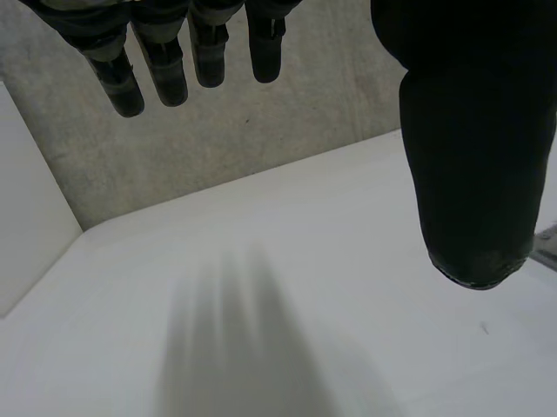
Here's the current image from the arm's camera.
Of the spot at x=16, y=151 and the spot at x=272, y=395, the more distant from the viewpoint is the spot at x=16, y=151.
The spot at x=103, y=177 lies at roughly 63.2 centimeters from the camera.
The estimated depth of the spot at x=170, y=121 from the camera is 62.0 centimeters.
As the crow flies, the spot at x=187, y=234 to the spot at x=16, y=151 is 30.6 centimeters.
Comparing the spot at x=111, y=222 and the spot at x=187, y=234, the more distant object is the spot at x=111, y=222.
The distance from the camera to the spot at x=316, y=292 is 27.7 centimeters.
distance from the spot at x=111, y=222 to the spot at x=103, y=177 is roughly 8.6 centimeters
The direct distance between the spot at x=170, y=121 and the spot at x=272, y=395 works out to 53.9 centimeters.
